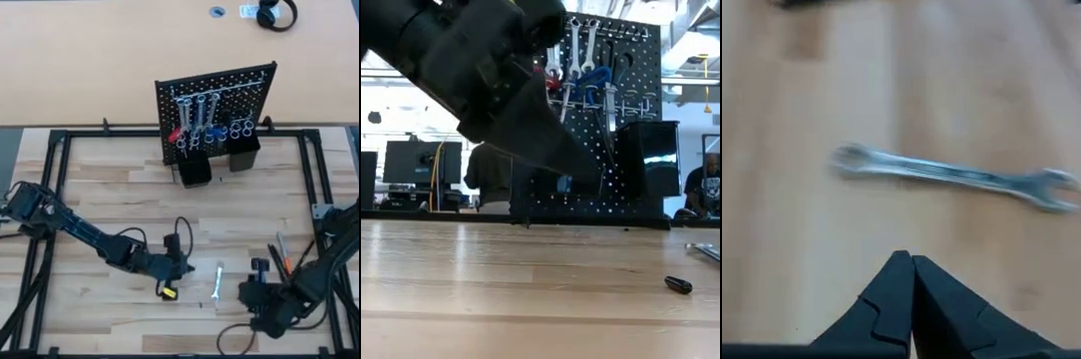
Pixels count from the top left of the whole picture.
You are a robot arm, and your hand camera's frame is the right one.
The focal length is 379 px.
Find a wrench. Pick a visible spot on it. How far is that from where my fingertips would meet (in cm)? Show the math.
Where the fingertips would meet: pixel (911, 274), depth ≈ 11.0 cm
Wrench: pixel (954, 175), depth ≈ 19.6 cm
Forward = object depth - fingertip depth = 19.6 - 11.0 = 8.6 cm
Right of the fingertips ≈ 3.1 cm
Down from the fingertips ≈ -3.6 cm
Distance = √(forward² + right² + down²) = √(8.6² + 3.1² + (-3.6)²) = 9.8 cm
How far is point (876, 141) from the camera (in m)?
0.212
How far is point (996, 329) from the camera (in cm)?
6.3
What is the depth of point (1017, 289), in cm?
16.2
